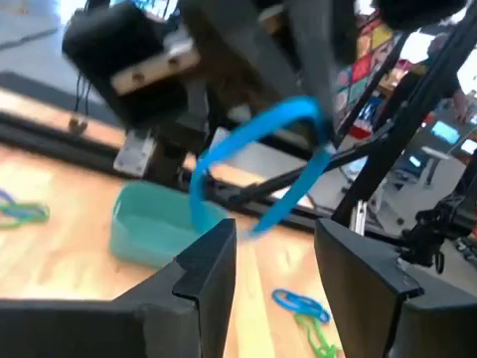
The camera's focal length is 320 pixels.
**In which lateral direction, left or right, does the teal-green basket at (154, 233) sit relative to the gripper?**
For the teal-green basket at (154, 233), it's left.

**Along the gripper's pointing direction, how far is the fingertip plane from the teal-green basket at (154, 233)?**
It's 32cm.

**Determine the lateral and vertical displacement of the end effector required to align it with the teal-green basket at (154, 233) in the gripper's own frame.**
Move 14cm to the left and 17cm down.

